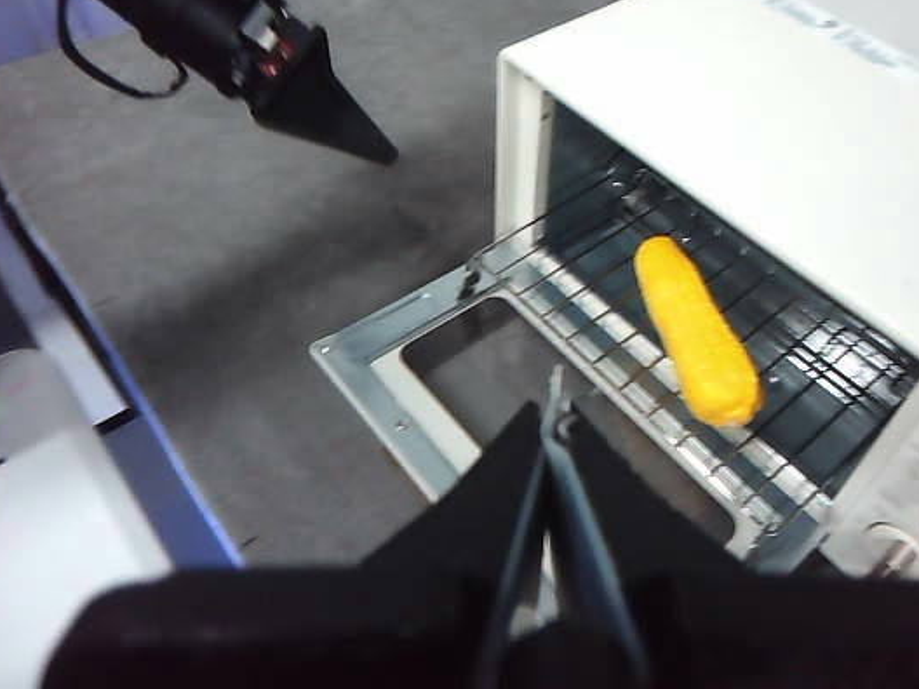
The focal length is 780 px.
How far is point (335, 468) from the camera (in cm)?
49.3
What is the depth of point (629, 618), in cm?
7.1
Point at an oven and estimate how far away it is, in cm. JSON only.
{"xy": [888, 232], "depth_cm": 38.3}
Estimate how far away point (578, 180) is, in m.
0.55
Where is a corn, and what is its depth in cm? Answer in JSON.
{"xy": [721, 388], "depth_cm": 41.8}
